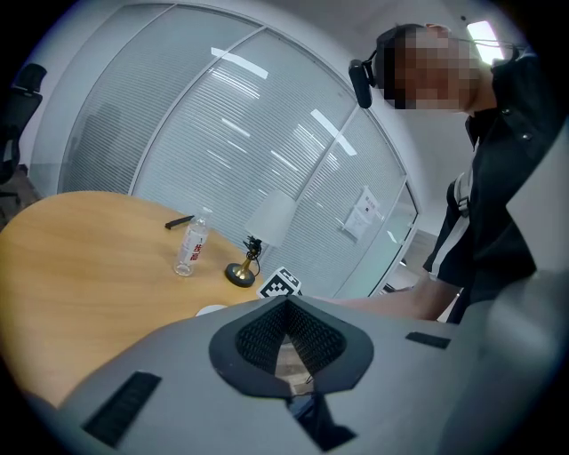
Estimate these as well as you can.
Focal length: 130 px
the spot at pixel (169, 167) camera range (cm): 64.9
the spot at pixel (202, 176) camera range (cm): 73.7
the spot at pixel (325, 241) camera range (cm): 118.2
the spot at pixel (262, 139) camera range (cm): 78.2
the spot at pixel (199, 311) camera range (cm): 27.8
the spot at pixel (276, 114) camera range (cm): 74.9
